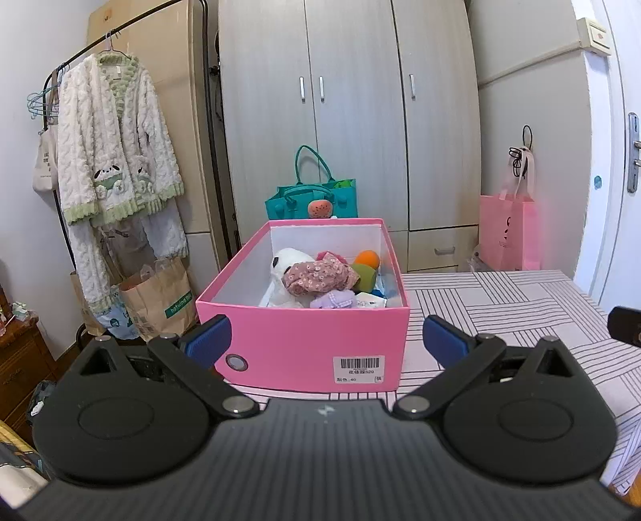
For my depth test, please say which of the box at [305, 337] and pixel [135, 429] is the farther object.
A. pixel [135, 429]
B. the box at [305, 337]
B
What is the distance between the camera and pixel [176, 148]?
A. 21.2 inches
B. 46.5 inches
B
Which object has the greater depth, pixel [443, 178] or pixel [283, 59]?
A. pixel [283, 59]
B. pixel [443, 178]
B
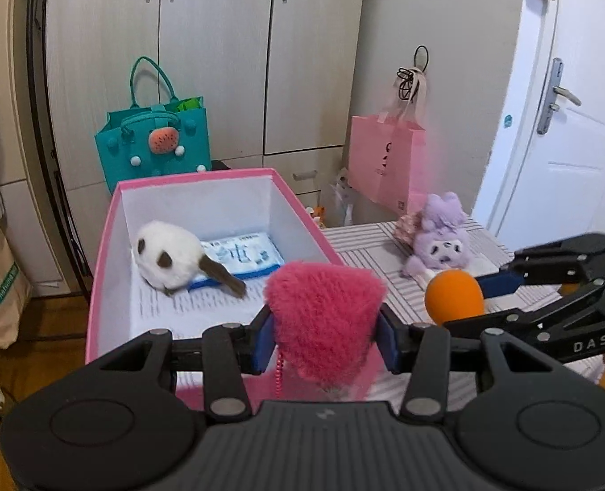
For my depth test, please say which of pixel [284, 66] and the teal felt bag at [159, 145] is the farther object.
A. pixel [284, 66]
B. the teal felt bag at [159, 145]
A
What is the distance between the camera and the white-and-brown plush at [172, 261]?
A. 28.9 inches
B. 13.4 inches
B
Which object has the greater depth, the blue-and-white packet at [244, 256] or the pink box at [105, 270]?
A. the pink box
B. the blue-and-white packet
B
